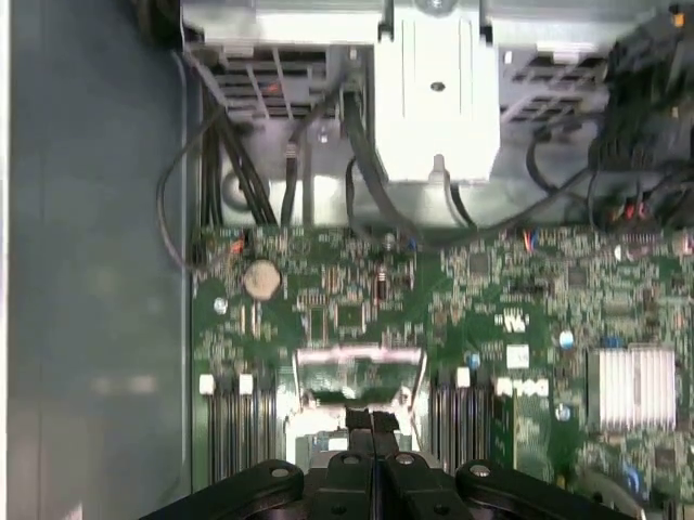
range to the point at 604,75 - 19.1 centimeters
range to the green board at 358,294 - 24.6 centimeters
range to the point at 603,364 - 24.0 centimeters
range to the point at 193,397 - 24.1 centimeters
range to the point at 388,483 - 11.2 centimeters
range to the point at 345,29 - 16.8 centimeters
